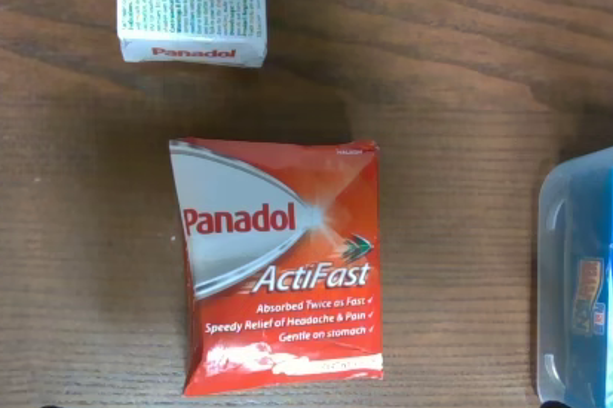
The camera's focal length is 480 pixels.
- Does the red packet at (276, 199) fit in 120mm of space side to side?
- Yes.
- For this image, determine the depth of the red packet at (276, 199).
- 154mm.
